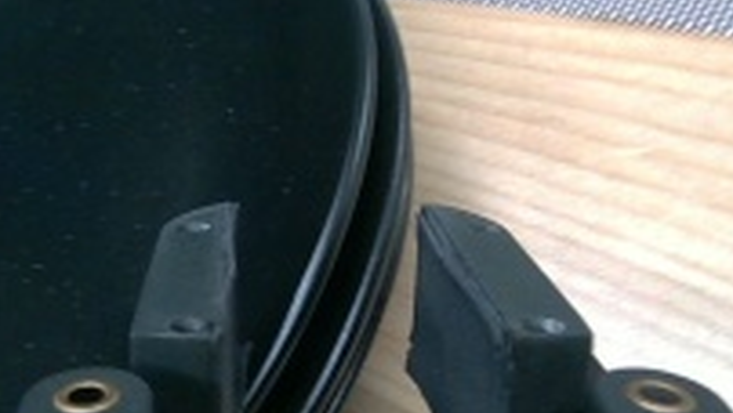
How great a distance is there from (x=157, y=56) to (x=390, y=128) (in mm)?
101

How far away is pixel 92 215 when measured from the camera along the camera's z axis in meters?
0.182

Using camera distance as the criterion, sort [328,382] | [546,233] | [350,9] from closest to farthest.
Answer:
[328,382] → [350,9] → [546,233]

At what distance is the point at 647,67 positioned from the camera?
6.80 inches

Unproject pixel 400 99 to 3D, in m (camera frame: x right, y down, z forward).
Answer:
(0.005, -0.016, 0.118)

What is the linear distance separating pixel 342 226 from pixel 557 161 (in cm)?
7.9

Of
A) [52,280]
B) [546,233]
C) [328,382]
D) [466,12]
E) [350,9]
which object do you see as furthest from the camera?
[466,12]

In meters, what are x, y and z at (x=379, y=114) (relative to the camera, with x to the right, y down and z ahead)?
(0.001, -0.013, 0.117)

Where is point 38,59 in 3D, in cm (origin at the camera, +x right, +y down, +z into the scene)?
(-9.2, -4.1, 21.1)

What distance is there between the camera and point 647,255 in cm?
14.8

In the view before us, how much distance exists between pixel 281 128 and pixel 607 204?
64 millimetres

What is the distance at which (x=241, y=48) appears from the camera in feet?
0.581

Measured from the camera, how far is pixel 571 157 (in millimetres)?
166

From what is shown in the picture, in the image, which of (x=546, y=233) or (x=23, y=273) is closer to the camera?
(x=546, y=233)

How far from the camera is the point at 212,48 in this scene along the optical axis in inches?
7.22

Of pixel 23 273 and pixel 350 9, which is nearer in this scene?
pixel 350 9

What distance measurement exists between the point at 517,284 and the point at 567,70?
11.0 cm

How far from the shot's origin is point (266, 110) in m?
0.163

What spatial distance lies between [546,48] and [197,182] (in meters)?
0.084

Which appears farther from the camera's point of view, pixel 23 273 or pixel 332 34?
pixel 23 273

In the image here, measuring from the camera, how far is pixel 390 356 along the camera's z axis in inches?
5.97

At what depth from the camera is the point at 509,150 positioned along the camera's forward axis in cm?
17.2

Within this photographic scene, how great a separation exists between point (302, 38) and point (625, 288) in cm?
7.7
